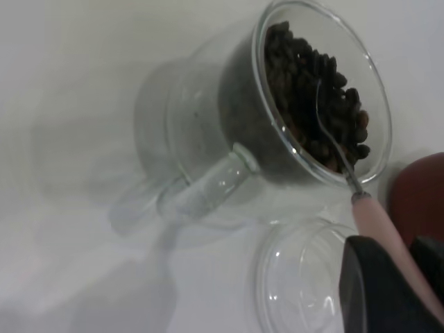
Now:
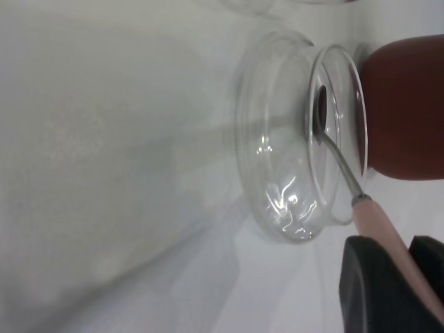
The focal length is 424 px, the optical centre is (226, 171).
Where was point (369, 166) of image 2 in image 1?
hidden
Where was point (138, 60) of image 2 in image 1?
[180, 296]
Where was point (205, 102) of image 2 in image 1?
[231, 298]
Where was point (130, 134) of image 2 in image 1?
out of view
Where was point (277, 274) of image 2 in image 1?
out of view
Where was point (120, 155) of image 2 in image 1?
out of view
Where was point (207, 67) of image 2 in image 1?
[229, 273]
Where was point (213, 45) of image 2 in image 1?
[232, 256]
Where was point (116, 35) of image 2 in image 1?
[165, 289]
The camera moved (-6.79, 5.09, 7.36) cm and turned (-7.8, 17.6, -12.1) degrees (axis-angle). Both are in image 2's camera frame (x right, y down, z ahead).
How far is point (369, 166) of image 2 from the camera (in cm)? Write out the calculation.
Match in image 1: hidden, so can't triangulate
Depth by eye ≈ 29.3 cm
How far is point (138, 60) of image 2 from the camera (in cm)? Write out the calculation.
Match in image 1: (180, 296)
Lens distortion: small
Without the rotation = (180, 296) rotated by (7.8, -17.6, 12.1) degrees = (22, 217)
Shift in y = 217 - 60 = 157 px
Pixels from centre = 217 - 171 = 46 px
Depth = (focal length · move down - pixels from centre · move ahead) / shift = (424 · 5.09 - 46 · 7.36) / 157 = (2158.16 - 338.56) / 157 = 1819.6 / 157 = 11.6 cm
